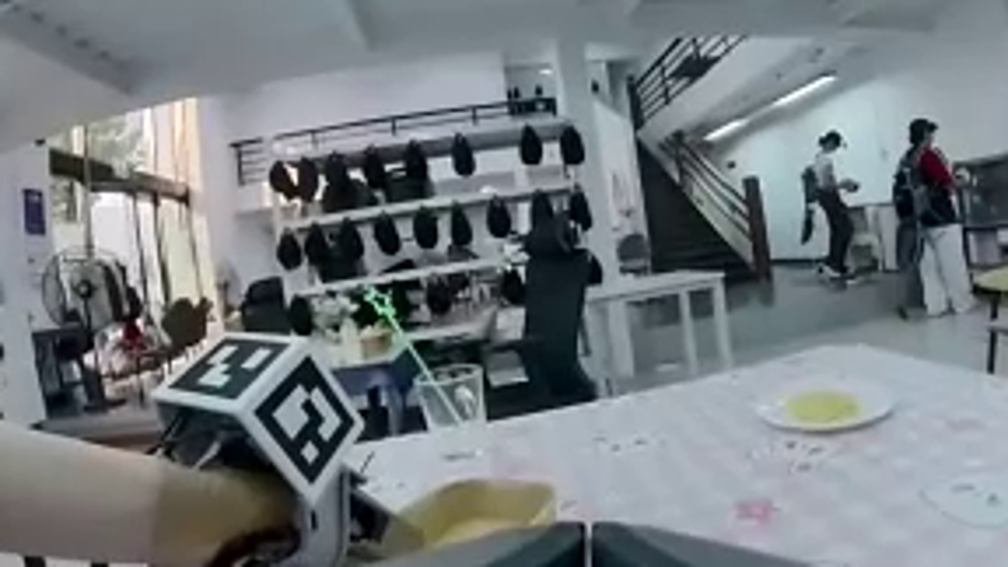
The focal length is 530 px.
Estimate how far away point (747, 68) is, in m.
4.878
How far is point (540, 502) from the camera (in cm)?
40.5
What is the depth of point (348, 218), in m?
3.222
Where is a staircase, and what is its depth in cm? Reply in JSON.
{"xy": [684, 239], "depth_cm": 537.8}
